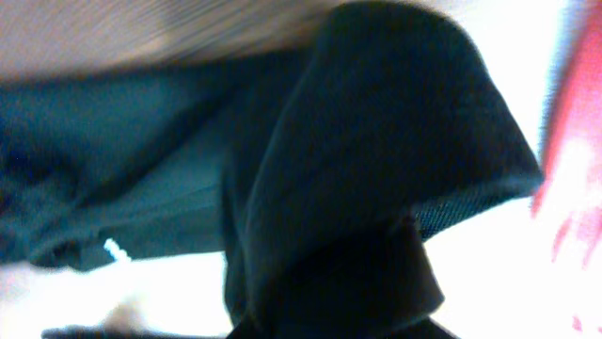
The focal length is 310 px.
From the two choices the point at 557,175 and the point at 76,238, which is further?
the point at 76,238

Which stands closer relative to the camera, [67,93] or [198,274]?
[67,93]

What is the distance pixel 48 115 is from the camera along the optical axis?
0.770ft

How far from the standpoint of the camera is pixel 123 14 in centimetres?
18.6

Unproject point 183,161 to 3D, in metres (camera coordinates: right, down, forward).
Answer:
(-0.083, -0.005, 0.222)

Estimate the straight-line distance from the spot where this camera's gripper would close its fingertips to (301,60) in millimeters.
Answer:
121

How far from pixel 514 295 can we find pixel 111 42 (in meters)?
0.34

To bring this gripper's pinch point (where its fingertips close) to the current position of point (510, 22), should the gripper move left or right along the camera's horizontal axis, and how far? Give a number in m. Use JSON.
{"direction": "right", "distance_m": 0.096}

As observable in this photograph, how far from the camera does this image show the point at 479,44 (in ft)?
0.47

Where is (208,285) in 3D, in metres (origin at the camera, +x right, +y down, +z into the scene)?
(-0.101, 0.131, 0.341)

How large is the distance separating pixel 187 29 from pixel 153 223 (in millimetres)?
178

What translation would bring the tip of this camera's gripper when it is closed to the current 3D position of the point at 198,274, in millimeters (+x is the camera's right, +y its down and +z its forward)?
(-110, 81, 238)

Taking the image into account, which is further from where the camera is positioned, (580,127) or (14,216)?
(14,216)

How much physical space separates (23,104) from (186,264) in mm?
201

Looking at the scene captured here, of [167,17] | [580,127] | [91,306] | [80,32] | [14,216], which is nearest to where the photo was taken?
[580,127]

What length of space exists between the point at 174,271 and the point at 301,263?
30.5 centimetres

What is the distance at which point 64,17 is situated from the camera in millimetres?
198

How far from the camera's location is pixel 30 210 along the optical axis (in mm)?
276

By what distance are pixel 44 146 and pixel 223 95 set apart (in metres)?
0.17

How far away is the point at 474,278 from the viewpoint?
0.23 meters

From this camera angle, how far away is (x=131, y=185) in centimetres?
24.5

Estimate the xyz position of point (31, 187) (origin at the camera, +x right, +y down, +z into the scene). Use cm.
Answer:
(-23.1, 1.6, 26.2)

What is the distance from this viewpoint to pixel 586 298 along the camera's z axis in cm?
19.8

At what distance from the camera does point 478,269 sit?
8.81 inches

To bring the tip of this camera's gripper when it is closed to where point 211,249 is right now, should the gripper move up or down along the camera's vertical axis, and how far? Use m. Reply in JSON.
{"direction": "down", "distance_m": 0.040}

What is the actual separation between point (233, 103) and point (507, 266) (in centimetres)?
22.1

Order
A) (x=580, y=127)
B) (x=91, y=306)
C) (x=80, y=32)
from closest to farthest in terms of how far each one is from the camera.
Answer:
(x=580, y=127) < (x=80, y=32) < (x=91, y=306)
